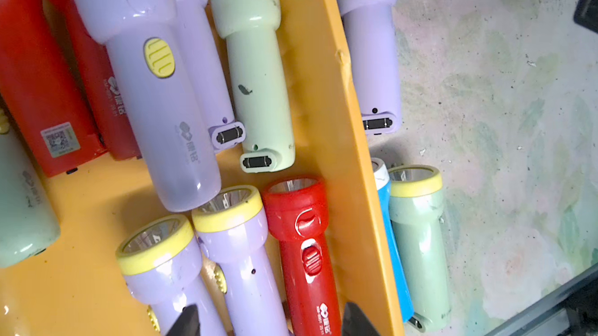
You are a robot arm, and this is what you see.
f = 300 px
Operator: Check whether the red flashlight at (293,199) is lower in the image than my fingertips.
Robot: No.
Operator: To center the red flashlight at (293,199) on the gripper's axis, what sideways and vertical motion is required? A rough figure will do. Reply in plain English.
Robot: You'd move 1 cm to the right and 3 cm down.
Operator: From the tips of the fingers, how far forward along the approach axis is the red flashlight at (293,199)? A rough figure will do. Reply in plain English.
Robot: 9 cm from the fingertips.
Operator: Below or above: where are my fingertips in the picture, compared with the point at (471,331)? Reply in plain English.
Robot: In the picture, the fingertips are above the point at (471,331).
